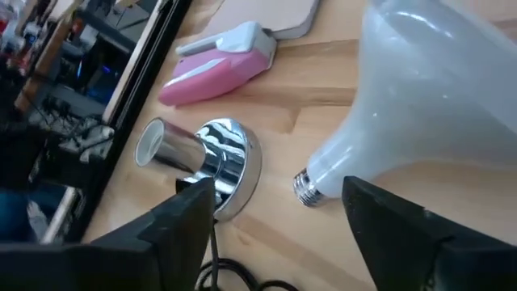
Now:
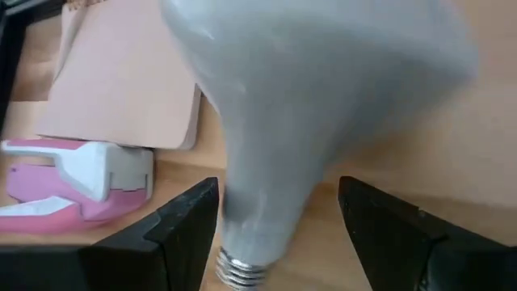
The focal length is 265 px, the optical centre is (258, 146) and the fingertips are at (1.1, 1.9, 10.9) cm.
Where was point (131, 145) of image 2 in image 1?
[267, 28]
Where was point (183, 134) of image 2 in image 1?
[305, 17]
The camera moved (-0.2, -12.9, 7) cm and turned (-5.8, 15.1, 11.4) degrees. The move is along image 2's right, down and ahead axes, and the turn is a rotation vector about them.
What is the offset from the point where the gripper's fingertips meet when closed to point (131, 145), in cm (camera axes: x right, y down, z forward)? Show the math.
Match in image 1: (267, 28)
Lens distortion: small
Corrected for the turn = (267, 28) rotated by (5.8, -15.1, -11.4) degrees = (166, -3)
Parallax in y = -3 - 145 = -148 px
Pixels from centre = -3 - 146 = -149 px
Depth = (focal length * move down - pixels from centre * move ahead) / parallax = (265 * (-12.9) - (-149) * 7) / (-148) = (-3418.5 - (-1043)) / (-148) = -2375.5 / (-148) = 16.1 cm
Right of the camera = (x - centre x) * depth / focal length = (131 - 258) * 16.1 / 265 = -7.7 cm
Down from the camera = (y - centre y) * depth / focal length = (145 - 146) * 16.1 / 265 = -0.1 cm
Offset = (right, down, depth) - fingertips = (-7.7, -0.1, 16.1) - (1.1, 1.9, 10.9) = (-8.8, -2.0, 5.2) cm
Is that point where the fingertips would close? no
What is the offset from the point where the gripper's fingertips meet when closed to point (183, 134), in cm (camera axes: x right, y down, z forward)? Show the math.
Match in image 1: (305, 17)
Lens distortion: small
Corrected for the turn = (305, 17) rotated by (5.8, -15.1, -11.4) degrees = (205, -18)
Parallax in y = -18 - 134 = -152 px
Pixels from centre = -18 - 146 = -164 px
Depth = (focal length * move down - pixels from centre * move ahead) / parallax = (265 * (-12.9) - (-164) * 7) / (-152) = (-3418.5 - (-1148)) / (-152) = -2270.5 / (-152) = 14.9 cm
Right of the camera = (x - centre x) * depth / focal length = (183 - 258) * 14.9 / 265 = -4.2 cm
Down from the camera = (y - centre y) * depth / focal length = (134 - 146) * 14.9 / 265 = -0.7 cm
Offset = (right, down, depth) - fingertips = (-4.2, -0.7, 14.9) - (1.1, 1.9, 10.9) = (-5.3, -2.6, 4.0) cm
Is that point where the fingertips would close? no
